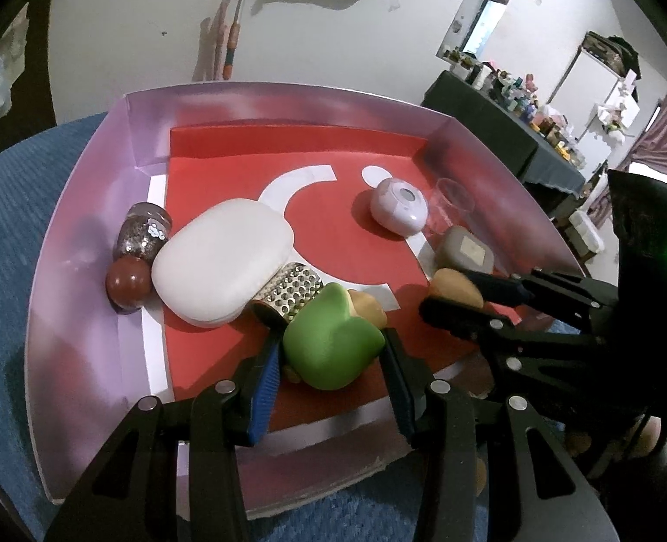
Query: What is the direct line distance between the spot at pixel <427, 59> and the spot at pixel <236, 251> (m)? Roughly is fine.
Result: approximately 1.44m
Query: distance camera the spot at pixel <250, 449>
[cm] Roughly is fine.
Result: approximately 10cm
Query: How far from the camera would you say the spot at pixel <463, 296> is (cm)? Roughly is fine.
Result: approximately 15cm
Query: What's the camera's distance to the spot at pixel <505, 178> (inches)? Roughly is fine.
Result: approximately 8in
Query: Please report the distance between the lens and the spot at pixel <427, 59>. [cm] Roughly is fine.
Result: approximately 97cm
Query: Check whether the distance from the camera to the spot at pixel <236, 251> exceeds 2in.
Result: yes
